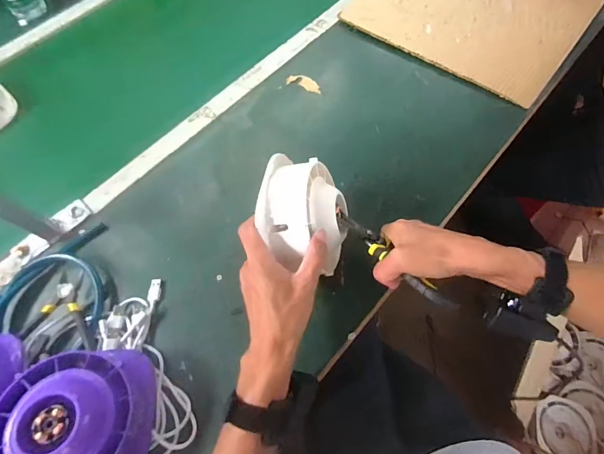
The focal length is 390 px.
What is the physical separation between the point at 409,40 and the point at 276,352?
563 mm

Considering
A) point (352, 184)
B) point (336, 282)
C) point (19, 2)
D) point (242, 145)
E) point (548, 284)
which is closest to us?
point (548, 284)

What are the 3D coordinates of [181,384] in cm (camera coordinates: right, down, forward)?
(-13.4, 17.7, 48.9)

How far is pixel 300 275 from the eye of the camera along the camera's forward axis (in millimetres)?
390

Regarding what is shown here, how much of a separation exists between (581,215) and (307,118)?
107.5 centimetres

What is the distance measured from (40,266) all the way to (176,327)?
21.7 cm

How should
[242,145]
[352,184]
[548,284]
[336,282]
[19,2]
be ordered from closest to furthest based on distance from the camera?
[548,284], [336,282], [352,184], [242,145], [19,2]

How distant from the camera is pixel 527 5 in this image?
641 mm

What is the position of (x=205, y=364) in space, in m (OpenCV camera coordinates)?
(-0.110, 0.159, 0.500)

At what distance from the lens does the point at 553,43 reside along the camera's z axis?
59.5 cm

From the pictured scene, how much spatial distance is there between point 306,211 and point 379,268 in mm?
93

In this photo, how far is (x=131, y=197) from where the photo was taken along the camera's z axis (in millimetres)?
614

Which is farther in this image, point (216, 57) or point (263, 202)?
point (216, 57)

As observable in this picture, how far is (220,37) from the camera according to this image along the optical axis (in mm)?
919

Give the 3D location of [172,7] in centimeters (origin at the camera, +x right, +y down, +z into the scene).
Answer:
(-28.1, -48.5, 85.8)

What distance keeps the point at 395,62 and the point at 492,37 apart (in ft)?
0.59

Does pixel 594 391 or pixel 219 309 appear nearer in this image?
pixel 219 309

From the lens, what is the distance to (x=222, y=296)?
53.2cm

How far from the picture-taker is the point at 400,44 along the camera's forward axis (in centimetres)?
65.1

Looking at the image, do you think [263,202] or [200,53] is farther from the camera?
[200,53]

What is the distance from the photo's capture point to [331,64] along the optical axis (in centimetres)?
66.7

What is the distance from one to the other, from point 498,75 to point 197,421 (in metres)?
0.65

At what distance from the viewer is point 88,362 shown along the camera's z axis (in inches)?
18.06
